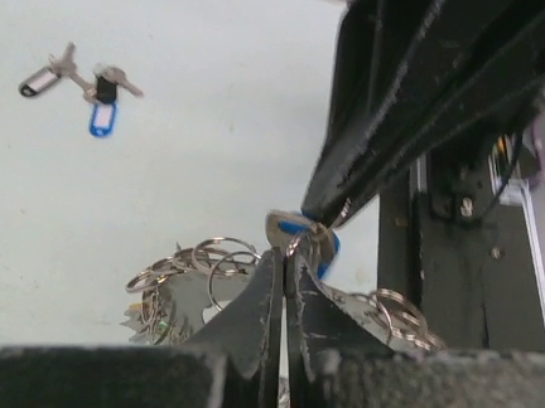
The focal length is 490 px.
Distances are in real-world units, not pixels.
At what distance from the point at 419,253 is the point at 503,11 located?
1.217ft

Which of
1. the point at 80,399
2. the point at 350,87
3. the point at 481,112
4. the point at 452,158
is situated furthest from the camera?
the point at 452,158

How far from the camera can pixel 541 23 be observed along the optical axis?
0.121m

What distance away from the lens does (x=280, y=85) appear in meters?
0.579

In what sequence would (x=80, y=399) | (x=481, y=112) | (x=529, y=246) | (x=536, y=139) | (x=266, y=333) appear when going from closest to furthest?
(x=80, y=399) → (x=266, y=333) → (x=481, y=112) → (x=529, y=246) → (x=536, y=139)

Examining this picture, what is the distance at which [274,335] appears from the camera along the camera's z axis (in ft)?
0.291

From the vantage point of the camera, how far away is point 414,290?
460 mm

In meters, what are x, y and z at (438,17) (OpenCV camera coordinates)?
(0.043, -0.048, 0.124)

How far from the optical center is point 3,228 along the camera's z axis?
0.434m

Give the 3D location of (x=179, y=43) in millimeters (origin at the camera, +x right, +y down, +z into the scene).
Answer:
(-111, -193, 594)

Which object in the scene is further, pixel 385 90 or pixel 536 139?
pixel 536 139

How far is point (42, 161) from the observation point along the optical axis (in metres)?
0.476

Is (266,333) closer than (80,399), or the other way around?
(80,399)

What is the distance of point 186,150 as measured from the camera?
1.660 feet

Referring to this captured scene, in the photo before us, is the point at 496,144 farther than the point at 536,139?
No

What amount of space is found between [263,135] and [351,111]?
1.216ft

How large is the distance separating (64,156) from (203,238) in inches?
6.35

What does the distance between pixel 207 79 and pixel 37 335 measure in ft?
1.056

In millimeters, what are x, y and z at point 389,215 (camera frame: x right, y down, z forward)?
(122, 12, 509)

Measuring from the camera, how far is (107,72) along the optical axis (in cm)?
54.7

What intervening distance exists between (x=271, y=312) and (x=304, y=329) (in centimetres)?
1.2

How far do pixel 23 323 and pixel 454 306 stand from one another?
36.7 cm

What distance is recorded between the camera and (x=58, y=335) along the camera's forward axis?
389mm
